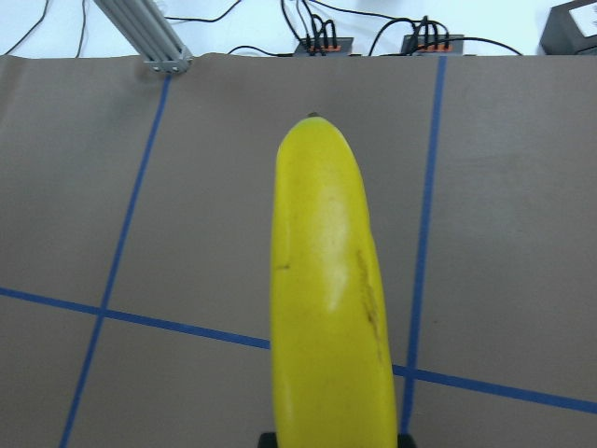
Looking through the camera, point x=402, y=49 is about 73.6 cm away.
Between point x=175, y=117 and point x=298, y=206, the one that lies farther from the camera is point x=175, y=117.
Comparing point x=312, y=383 with point x=171, y=272, the nearer to the camera is point x=312, y=383.
